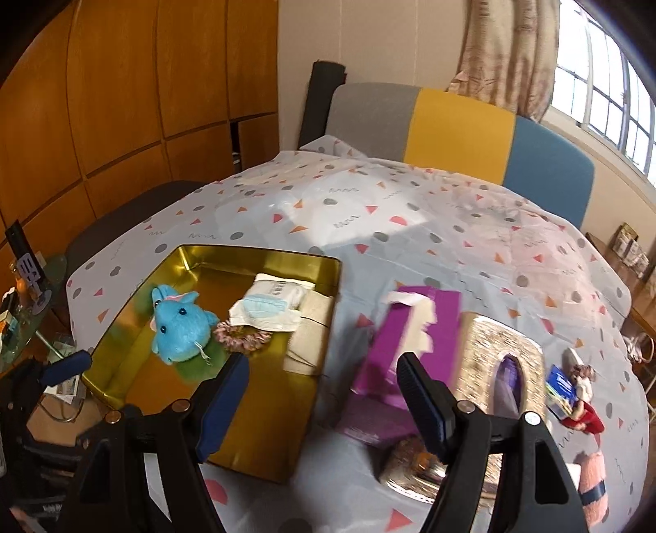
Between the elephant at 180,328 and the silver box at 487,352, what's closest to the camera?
the silver box

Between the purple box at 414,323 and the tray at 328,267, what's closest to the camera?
the purple box

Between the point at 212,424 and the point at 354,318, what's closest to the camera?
the point at 212,424

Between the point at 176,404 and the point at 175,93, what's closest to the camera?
the point at 176,404

